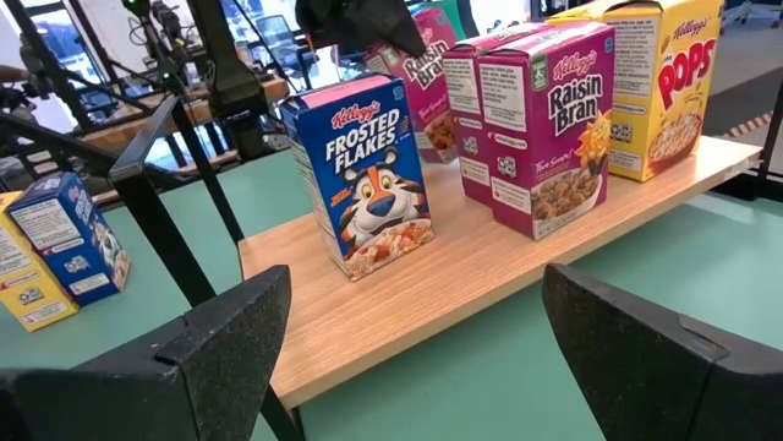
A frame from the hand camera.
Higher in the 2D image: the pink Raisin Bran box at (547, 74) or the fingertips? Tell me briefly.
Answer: The pink Raisin Bran box at (547, 74) is higher in the 2D image.
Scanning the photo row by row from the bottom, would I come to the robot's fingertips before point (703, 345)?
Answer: No.
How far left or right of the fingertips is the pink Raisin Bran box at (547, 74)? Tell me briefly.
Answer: 0.076 m to the right or so.
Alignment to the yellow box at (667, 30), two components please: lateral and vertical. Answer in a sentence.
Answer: Shift it 0.161 m to the right and 0.080 m up.
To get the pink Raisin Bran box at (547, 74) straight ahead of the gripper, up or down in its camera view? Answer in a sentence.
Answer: Nudge it up.
